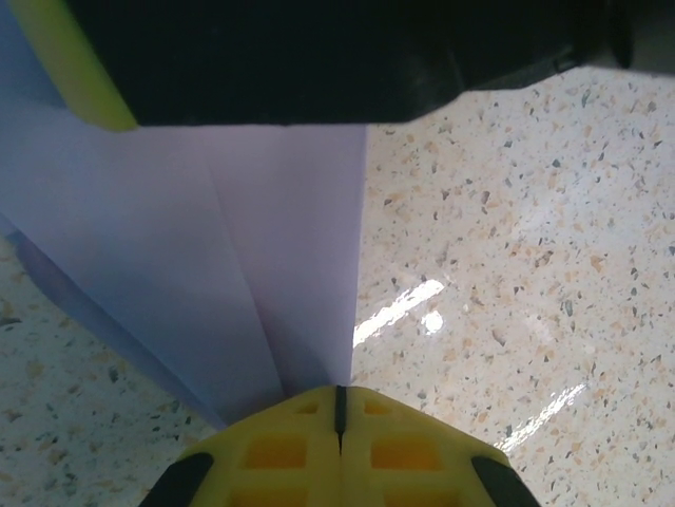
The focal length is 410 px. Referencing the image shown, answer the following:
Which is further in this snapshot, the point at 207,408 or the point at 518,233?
the point at 518,233

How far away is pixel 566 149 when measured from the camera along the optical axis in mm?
118

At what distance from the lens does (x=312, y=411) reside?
0.075 meters

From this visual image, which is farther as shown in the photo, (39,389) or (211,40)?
(39,389)

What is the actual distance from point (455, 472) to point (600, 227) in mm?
102

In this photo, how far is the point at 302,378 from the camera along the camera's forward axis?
9.5 centimetres

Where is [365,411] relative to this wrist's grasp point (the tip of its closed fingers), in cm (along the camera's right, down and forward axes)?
(0.4, -0.5, -1.8)

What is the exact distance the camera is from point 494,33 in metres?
0.035

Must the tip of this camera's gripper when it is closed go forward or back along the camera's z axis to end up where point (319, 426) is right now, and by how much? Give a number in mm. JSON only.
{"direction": "back", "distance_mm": 23}

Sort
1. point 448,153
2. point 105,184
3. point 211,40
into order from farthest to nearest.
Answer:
point 448,153
point 105,184
point 211,40

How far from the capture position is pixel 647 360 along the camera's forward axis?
138mm

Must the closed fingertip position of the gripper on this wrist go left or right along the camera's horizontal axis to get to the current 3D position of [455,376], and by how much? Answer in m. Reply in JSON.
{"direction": "right", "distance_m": 0.031}

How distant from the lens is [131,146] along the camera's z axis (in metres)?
0.078

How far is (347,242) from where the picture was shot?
0.322 ft

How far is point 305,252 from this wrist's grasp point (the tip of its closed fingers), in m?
0.035

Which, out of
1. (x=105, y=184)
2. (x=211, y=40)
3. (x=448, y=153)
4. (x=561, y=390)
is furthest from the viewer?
(x=561, y=390)

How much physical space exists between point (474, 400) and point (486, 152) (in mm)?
70

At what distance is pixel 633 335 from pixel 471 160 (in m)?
0.086

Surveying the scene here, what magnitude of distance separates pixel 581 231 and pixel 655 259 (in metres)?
0.035

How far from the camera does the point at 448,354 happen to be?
0.369 feet

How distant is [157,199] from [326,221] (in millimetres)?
36

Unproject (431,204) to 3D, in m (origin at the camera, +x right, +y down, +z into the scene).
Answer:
(0.024, -0.012, 0.106)

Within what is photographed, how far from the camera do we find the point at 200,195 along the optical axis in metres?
0.084

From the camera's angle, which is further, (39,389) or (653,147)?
(653,147)

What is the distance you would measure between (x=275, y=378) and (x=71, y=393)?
0.042 meters

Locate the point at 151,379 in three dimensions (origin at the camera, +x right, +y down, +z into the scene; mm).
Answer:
(-41, 28, 89)

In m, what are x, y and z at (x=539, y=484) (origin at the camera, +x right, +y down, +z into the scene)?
(0.064, 0.073, 0.129)
